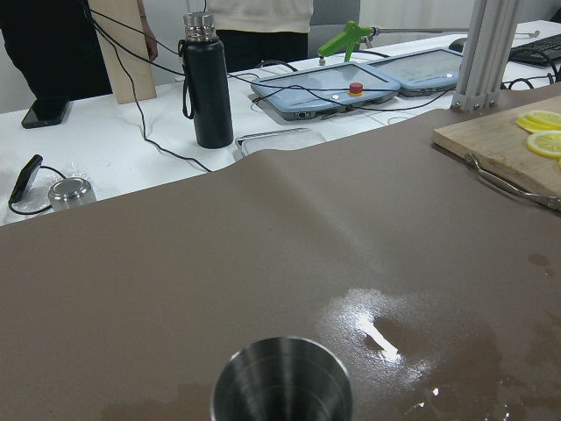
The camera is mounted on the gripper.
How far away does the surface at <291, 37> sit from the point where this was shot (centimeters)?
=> 137.4 cm
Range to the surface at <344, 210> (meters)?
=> 0.411 m
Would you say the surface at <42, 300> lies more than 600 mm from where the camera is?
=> no
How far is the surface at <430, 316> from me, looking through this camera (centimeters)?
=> 30.1 cm
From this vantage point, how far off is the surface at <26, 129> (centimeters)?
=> 86.7 cm
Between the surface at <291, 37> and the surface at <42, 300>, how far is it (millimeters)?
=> 1260 mm
